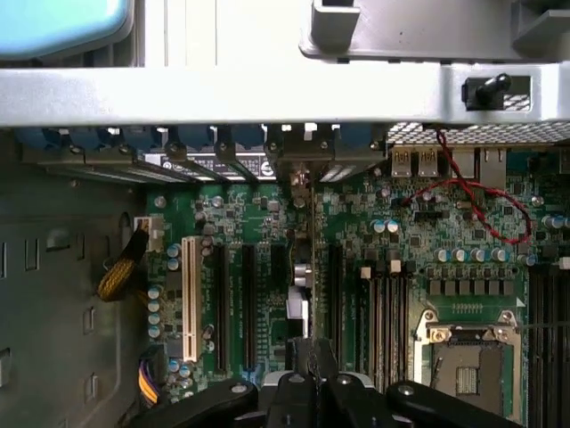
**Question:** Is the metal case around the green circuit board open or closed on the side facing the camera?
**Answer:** The case is open on the side facing the camera.

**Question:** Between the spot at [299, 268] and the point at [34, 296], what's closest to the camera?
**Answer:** point at [34, 296]

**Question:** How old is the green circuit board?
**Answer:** The age of the circuit board cannot be determined from the photo.

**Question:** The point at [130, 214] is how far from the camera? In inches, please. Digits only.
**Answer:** 9.7

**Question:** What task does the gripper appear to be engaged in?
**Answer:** Inserting or removing a computer expansion card

